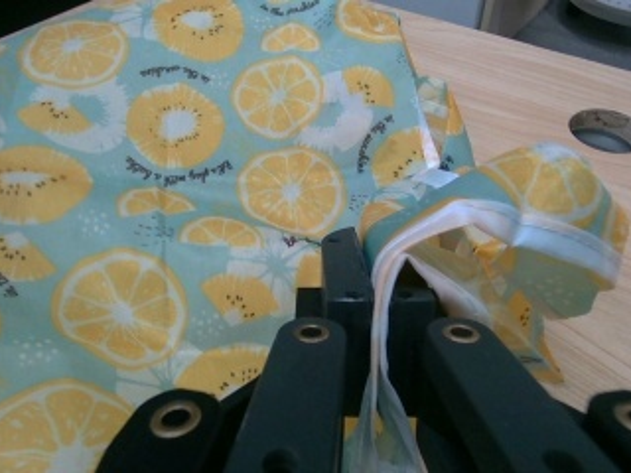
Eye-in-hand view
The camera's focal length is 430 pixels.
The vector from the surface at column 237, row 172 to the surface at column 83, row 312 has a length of 9.8 centimetres.
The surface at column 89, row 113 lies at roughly 23.5 centimetres from the camera.
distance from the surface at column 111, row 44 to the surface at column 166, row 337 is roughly 16.9 centimetres
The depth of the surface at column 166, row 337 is 18.9 centimetres.
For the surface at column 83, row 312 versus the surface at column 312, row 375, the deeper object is the surface at column 83, row 312.
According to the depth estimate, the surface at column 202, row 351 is 18.6 centimetres from the camera.
